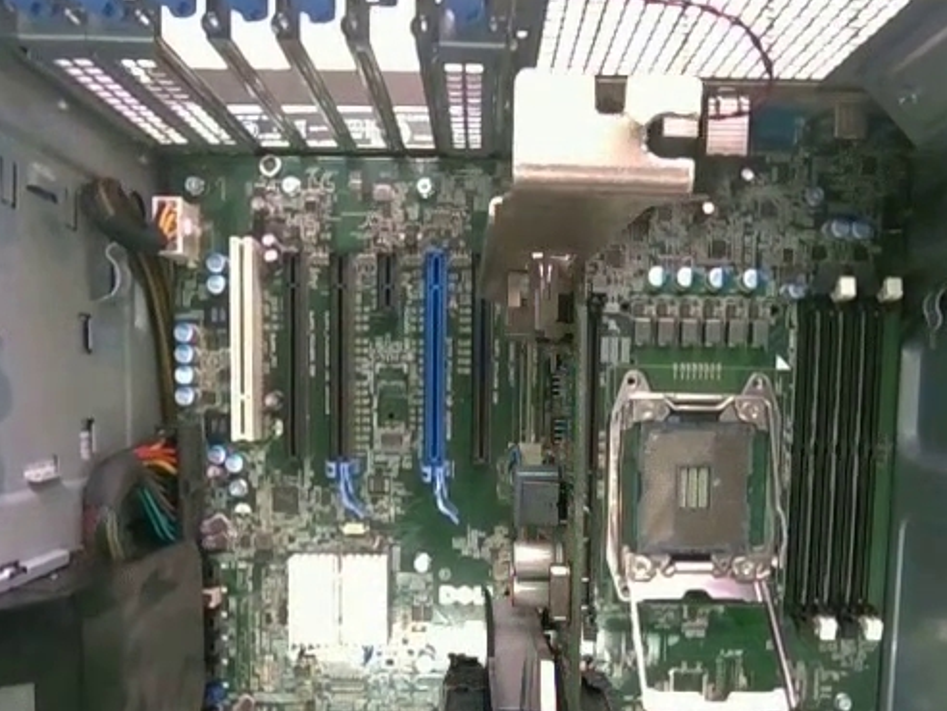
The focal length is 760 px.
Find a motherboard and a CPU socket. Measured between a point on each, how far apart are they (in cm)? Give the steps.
Motherboard: pixel (355, 580), depth ≈ 33.7 cm
CPU socket: pixel (691, 490), depth ≈ 33.9 cm
Gap across the image ≈ 15.5 cm
Depth gap = 33.9 − 33.7 = 0.2 cm
Total distance = √(gap across the image² + depth gap²) = √(15.5² + 0.2²) = 15.5 cm
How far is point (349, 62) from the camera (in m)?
0.237
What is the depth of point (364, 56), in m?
0.232
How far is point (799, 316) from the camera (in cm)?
33.2
